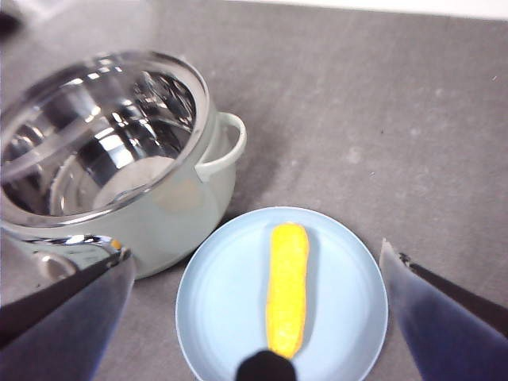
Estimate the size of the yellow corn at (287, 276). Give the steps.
True span ≈ 12.3 cm
Edge pixels: (283, 355), (290, 223)
Apparent span = √((290 − 283)² + (355 − 223)²) = 132 px
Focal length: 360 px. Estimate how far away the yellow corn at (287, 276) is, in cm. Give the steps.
Distance from the camera = focal length × true span ÷ apparent span = 360 × 12.3 ÷ 132 = 33.5 cm
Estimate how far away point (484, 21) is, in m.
0.57
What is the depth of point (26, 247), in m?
0.31
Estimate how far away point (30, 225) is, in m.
0.29
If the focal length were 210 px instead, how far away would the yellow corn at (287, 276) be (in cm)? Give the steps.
Distance from the camera = focal length × true span ÷ apparent span = 210 × 12.3 ÷ 132 = 19.6 cm
